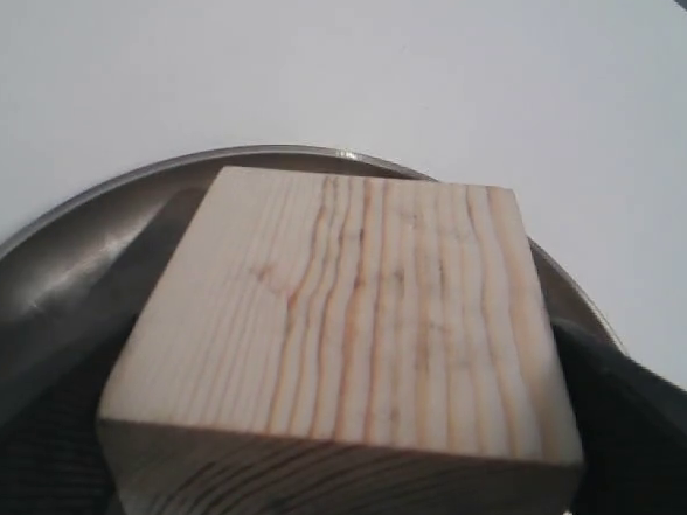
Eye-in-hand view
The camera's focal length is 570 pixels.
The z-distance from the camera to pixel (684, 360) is 25.1 centimetres.
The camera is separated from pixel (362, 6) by 26.9 centimetres.
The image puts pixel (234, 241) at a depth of 12.1 centimetres.
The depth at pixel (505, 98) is 27.9 centimetres.
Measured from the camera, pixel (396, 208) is 13.1 centimetres away.
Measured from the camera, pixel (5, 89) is 21.6 centimetres away.
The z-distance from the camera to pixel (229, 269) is 11.5 centimetres.
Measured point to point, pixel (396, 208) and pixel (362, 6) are 17.5 centimetres apart.
